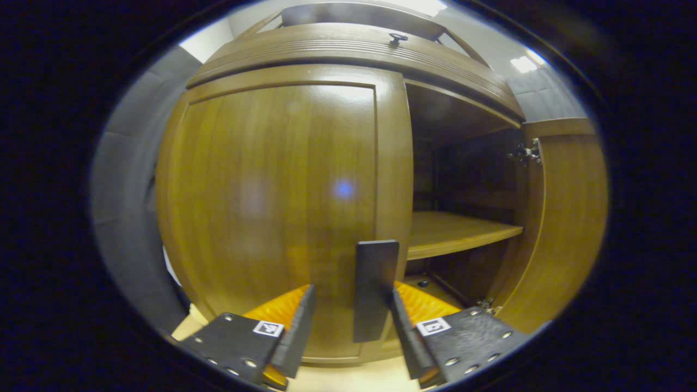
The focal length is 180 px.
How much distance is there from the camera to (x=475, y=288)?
0.32m

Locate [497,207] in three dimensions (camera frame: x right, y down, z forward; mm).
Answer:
(352, 22, 299)

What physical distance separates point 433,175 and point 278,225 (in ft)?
1.91

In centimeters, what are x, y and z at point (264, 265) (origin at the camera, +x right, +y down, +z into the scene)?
(-7.4, 6.7, 13.1)

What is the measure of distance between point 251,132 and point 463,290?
0.62 m

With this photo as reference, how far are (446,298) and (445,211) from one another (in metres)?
0.33

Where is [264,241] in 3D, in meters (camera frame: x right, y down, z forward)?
(-0.070, 0.040, 0.130)

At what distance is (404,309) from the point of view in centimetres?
8.3

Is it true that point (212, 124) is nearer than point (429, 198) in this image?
Yes

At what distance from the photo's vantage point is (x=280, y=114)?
126 millimetres

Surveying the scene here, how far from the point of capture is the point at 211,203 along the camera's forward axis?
121 mm

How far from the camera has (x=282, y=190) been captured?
13.1 cm

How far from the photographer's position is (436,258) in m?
0.55

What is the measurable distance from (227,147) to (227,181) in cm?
3.5

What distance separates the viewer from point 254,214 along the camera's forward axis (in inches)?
5.05

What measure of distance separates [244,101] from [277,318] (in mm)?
200

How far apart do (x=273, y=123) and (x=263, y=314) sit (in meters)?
0.16

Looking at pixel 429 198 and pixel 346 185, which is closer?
pixel 346 185

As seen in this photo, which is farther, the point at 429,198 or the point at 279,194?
the point at 429,198

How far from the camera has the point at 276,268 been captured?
133 mm

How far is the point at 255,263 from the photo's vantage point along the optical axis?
13.0 cm
